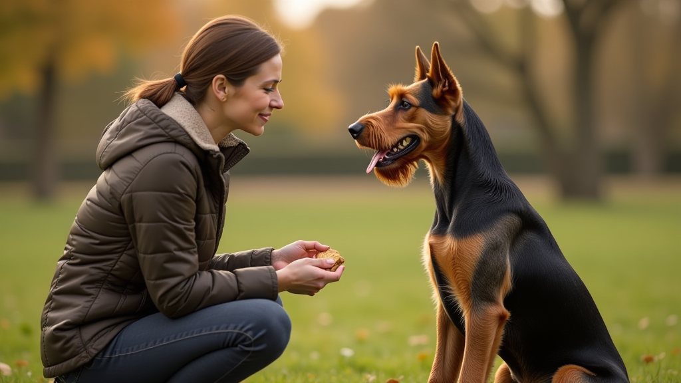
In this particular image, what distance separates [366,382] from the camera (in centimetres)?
469

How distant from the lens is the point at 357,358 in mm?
5570

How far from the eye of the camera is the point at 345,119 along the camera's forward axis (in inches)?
2303

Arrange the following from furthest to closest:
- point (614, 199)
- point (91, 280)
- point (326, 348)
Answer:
point (614, 199) > point (326, 348) > point (91, 280)

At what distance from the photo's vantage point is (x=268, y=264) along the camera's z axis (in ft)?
13.5

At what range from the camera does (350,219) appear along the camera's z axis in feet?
64.1

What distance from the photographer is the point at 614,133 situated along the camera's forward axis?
5672 centimetres

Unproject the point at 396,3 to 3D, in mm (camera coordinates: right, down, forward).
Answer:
(2712, -9174, 33531)

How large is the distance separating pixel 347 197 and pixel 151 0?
11.4 metres

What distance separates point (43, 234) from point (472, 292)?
46.9 ft

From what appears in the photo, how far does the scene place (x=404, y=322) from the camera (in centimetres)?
803

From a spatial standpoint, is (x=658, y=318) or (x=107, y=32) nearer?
(x=658, y=318)

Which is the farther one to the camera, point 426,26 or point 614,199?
point 426,26

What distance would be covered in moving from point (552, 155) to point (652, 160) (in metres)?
18.2

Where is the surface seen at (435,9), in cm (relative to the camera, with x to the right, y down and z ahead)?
(389, -742, 2800)

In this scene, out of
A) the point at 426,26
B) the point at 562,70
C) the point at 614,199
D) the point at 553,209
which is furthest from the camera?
the point at 562,70

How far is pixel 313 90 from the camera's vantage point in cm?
5041

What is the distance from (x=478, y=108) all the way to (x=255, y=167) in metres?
13.8

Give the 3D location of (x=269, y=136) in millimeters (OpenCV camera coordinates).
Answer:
(-5431, -4207, 52656)

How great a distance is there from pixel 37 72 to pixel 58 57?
166 cm

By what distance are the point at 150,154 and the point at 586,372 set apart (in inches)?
101

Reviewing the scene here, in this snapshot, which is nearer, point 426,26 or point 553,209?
point 553,209

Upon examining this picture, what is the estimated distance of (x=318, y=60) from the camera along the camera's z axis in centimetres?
5038
